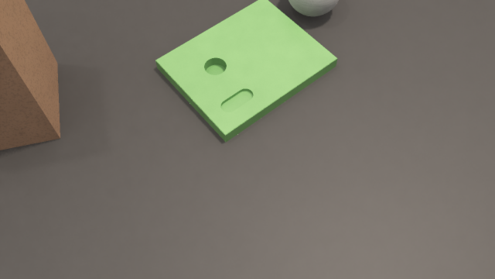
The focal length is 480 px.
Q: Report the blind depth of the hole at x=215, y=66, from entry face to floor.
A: 1 cm
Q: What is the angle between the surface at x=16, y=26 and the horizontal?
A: 90°
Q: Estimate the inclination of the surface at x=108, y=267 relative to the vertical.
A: 90°
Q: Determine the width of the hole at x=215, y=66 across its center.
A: 2 cm
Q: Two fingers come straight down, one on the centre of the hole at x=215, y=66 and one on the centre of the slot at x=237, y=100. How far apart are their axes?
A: 5 cm
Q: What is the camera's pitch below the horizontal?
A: 59°
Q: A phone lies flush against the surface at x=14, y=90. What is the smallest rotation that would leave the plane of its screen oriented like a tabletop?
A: 90°
